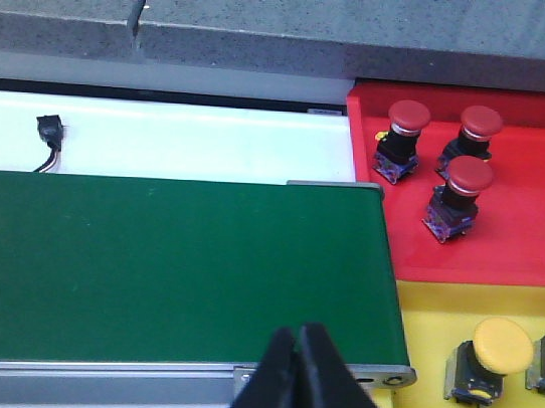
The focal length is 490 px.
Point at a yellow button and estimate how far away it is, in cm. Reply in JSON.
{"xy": [503, 346], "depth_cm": 31.2}
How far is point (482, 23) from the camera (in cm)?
51.9
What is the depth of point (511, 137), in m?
0.555
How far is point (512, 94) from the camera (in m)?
0.531
